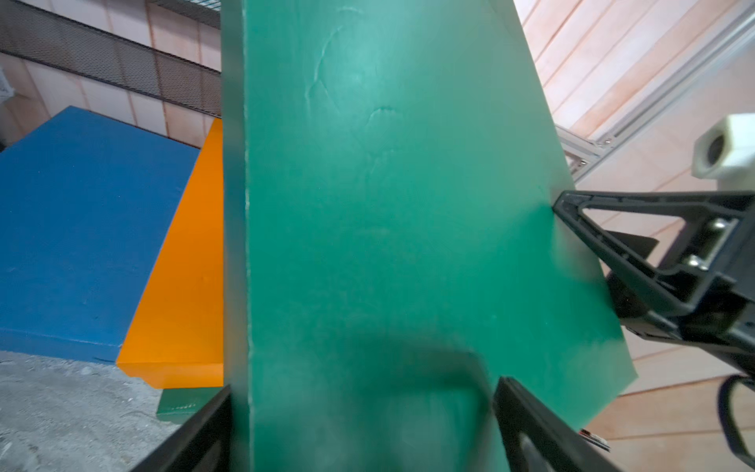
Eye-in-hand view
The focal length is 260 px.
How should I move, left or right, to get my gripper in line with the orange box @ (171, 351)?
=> Left
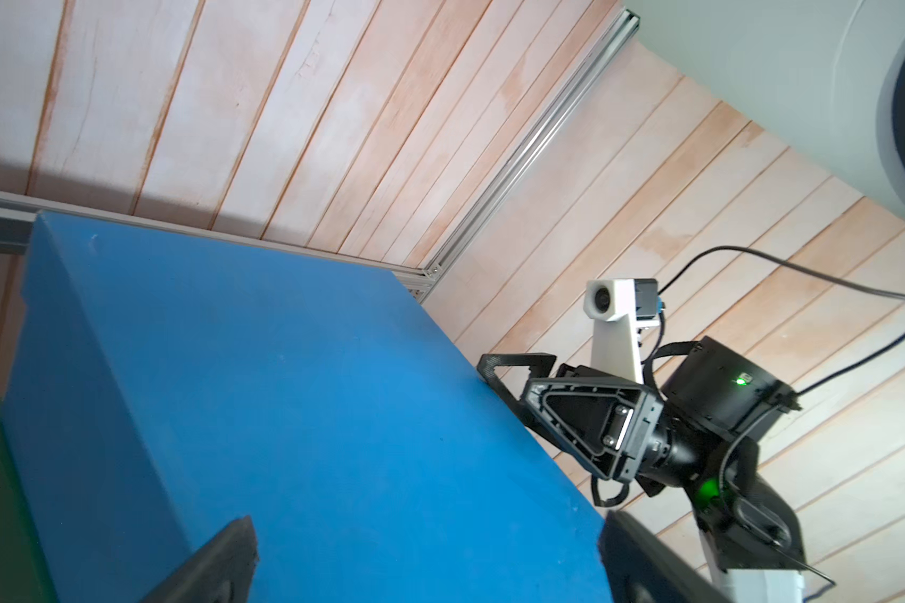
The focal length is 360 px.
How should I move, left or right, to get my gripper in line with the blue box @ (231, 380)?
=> Left
